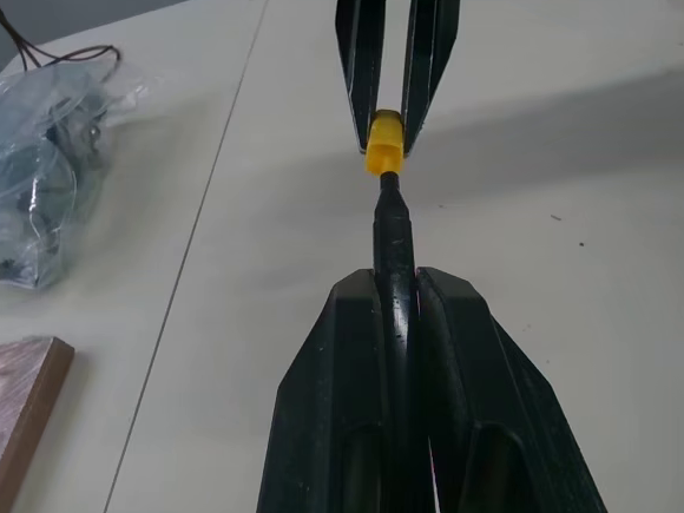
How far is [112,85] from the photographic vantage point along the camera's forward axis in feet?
1.553

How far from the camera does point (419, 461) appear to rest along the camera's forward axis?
0.070 meters

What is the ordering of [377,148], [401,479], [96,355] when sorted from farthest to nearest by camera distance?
[96,355]
[377,148]
[401,479]

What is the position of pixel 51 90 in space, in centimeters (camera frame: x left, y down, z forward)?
(22.1, -12.7, 35.3)

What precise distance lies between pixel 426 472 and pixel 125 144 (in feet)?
1.332

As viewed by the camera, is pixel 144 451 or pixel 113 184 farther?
pixel 113 184

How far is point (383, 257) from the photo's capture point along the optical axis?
98 millimetres

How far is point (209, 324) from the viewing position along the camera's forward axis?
0.841 ft

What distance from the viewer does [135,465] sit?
21.9cm

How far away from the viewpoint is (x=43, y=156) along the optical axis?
1.022 ft

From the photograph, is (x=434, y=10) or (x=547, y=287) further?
(x=547, y=287)

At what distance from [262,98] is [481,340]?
1.177 feet

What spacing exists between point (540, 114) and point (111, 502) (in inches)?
11.99

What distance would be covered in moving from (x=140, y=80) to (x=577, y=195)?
42.3 centimetres

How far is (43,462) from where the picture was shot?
23.4 centimetres

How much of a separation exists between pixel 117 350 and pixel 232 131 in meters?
0.189

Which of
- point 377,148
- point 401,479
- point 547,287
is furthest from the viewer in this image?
point 547,287

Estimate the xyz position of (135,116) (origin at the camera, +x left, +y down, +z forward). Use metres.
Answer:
(0.190, -0.129, 0.426)

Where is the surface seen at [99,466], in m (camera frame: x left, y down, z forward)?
(0.116, 0.100, 0.224)

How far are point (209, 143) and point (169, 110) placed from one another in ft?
0.273

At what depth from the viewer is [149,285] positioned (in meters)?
0.288

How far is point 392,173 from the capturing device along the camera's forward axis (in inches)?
4.83

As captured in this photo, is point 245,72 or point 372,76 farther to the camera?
point 245,72
